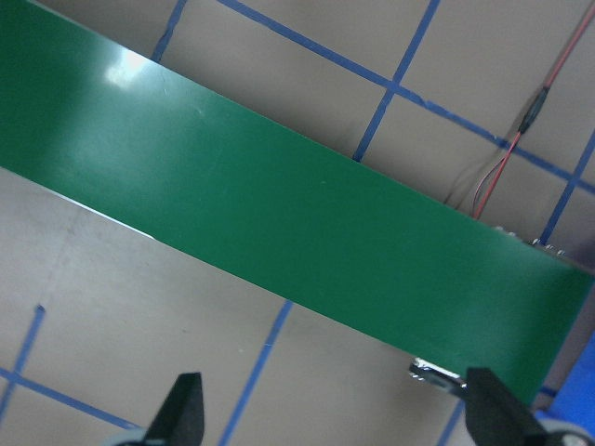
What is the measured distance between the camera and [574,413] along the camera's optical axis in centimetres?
49.5

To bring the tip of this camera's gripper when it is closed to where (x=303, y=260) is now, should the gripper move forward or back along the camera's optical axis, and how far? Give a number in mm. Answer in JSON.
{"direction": "forward", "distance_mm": 255}

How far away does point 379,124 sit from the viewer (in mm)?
479

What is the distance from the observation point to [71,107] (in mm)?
393

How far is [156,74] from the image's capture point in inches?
15.53

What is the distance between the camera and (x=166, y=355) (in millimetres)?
494

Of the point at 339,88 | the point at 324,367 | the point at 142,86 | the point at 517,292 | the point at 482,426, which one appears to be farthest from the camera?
the point at 324,367

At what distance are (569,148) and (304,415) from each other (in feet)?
1.425

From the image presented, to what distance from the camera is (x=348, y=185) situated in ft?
1.349

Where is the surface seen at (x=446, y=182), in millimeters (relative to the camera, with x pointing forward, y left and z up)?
(488, -166, 46)

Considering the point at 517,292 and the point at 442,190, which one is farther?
the point at 442,190

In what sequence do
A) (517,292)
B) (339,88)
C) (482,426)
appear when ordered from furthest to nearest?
(339,88)
(517,292)
(482,426)

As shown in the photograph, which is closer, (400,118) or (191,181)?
(191,181)

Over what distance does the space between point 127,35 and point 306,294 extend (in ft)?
1.082

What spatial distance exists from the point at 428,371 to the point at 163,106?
1.237 ft

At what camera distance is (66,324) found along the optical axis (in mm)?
486

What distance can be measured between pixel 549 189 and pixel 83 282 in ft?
1.766

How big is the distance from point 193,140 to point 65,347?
11.30 inches

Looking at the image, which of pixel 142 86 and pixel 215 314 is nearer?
pixel 142 86

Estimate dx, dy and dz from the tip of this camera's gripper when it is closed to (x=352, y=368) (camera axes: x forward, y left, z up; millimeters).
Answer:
(345, -51, -112)

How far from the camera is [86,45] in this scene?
0.389m

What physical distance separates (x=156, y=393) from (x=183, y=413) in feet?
1.390

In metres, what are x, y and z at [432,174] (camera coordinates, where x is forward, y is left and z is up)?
(0.487, -0.150, 0.055)

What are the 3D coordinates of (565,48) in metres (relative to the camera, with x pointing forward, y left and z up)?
(0.480, -0.298, 0.195)

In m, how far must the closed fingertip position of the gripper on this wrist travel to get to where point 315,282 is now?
0.258

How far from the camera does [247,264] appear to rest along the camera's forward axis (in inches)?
16.27

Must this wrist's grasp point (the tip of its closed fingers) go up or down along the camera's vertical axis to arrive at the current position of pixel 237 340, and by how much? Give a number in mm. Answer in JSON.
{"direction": "down", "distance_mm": 77}
